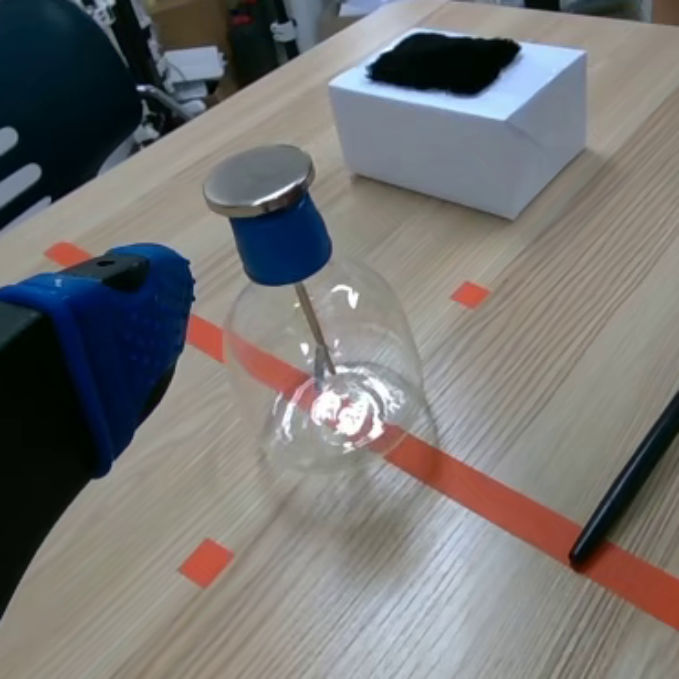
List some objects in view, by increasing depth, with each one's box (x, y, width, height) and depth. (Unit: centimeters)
- clear glass bottle: [204, 146, 223, 325]; 31.7 cm
- white box: [329, 42, 257, 177]; 46.8 cm
- black fuzzy cloth: [369, 33, 151, 62]; 51.4 cm
- white plastic holder: [270, 18, 28, 26]; 137.5 cm
- cardboard box: [319, 2, 44, 38]; 232.9 cm

